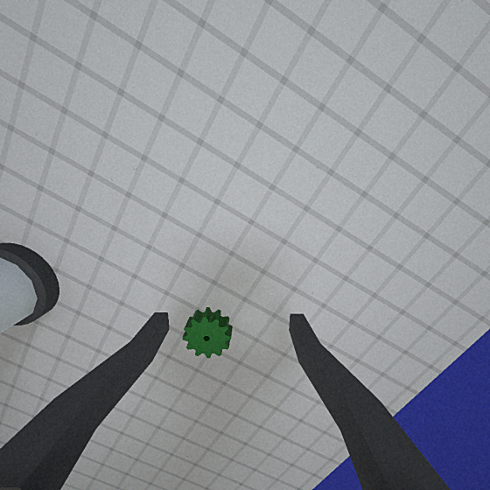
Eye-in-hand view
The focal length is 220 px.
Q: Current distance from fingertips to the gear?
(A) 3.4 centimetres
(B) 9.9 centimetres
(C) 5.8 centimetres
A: (B)
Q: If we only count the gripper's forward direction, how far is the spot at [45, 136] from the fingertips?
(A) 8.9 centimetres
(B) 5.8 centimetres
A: (A)
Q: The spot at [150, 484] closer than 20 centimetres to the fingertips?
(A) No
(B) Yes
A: (A)
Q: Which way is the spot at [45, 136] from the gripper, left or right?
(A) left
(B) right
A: (A)
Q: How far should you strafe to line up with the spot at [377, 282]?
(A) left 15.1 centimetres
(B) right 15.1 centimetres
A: (B)
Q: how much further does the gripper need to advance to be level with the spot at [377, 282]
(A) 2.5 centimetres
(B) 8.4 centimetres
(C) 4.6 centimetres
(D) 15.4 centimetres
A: (B)
